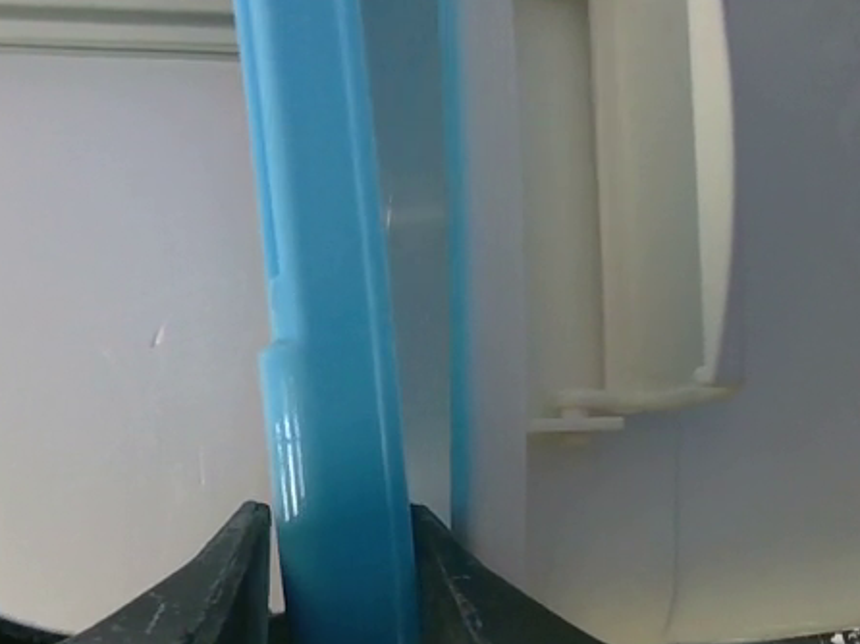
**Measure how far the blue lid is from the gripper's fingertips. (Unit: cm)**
5.2 centimetres

